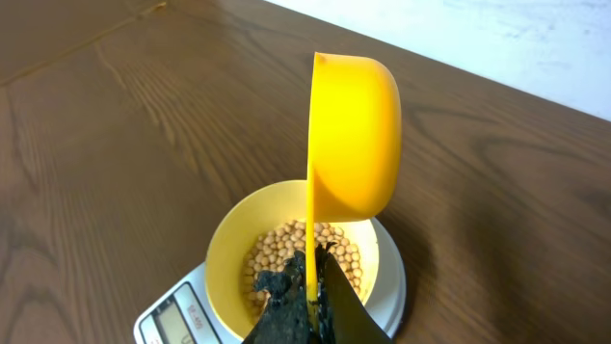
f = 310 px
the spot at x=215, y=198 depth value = 14in
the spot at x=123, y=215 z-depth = 15in
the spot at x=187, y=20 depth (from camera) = 28in
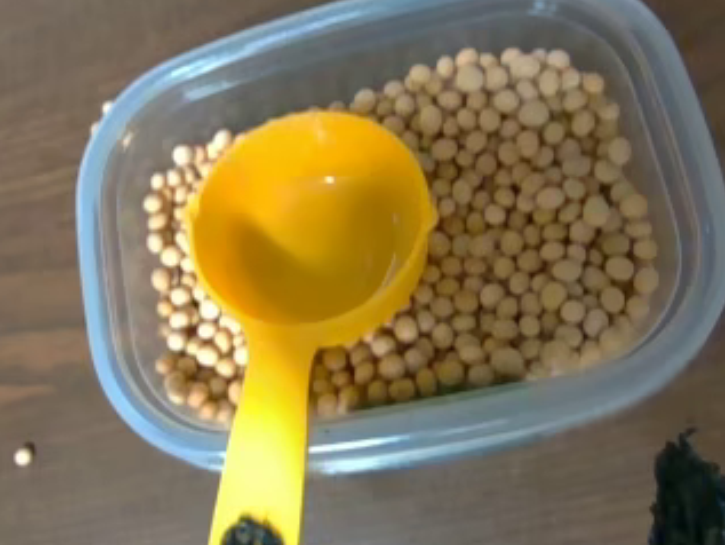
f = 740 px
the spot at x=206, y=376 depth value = 8in
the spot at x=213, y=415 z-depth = 8in
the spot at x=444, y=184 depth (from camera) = 9in
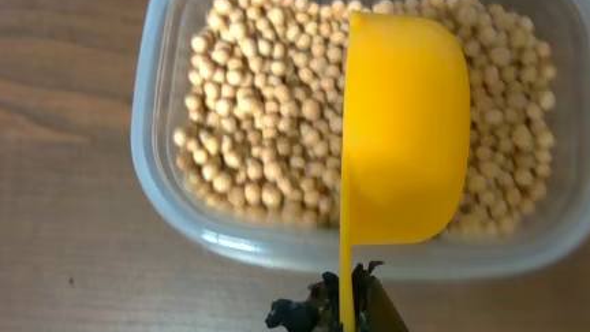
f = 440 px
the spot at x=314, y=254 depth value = 6in
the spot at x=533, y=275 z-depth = 8in
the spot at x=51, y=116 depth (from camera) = 9in
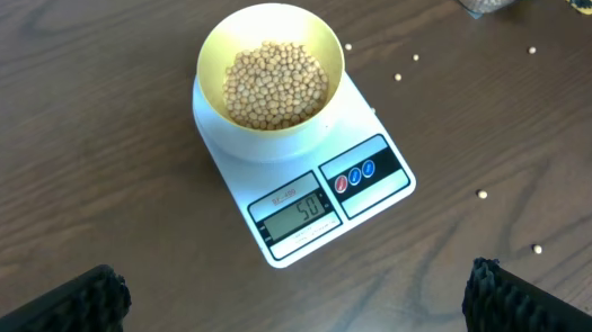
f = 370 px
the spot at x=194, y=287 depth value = 13in
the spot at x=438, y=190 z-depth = 14in
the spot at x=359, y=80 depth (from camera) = 15in
